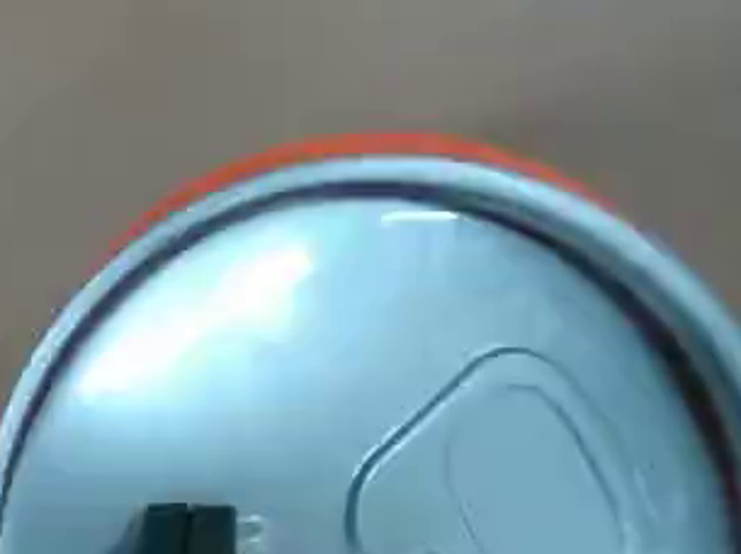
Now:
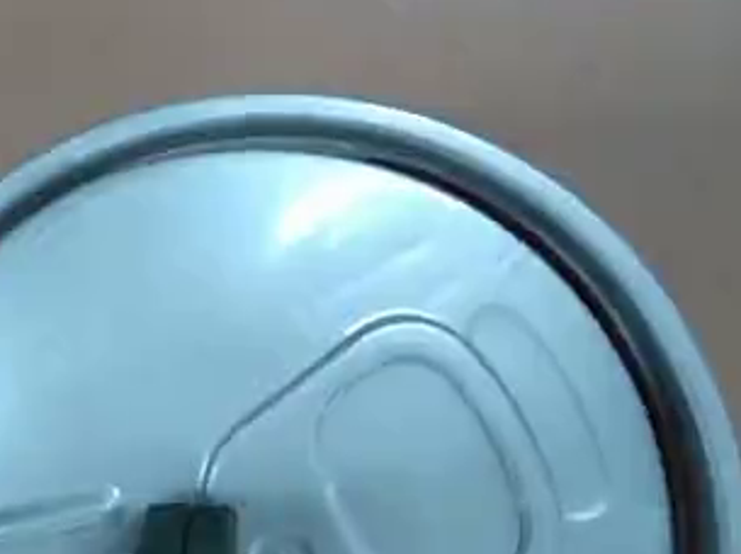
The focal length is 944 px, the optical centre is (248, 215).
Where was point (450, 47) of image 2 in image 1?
[541, 50]
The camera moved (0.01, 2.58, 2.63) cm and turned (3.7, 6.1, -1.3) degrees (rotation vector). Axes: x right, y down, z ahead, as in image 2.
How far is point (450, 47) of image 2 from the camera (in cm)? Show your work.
In image 1: (541, 50)
Lens distortion: small
Corrected for the turn = (541, 50) rotated by (-3.7, -6.1, 1.3) degrees = (435, 121)
Shift in y = 121 - 47 = 74 px
Pixels from centre = 121 - 215 = -94 px
Depth = (focal length * move down - pixels from centre * move ahead) / shift = (944 * 2.58 - (-94) * 2.63) / 74 = (2435.52 - (-247.22)) / 74 = 2682.74 / 74 = 36.3 cm
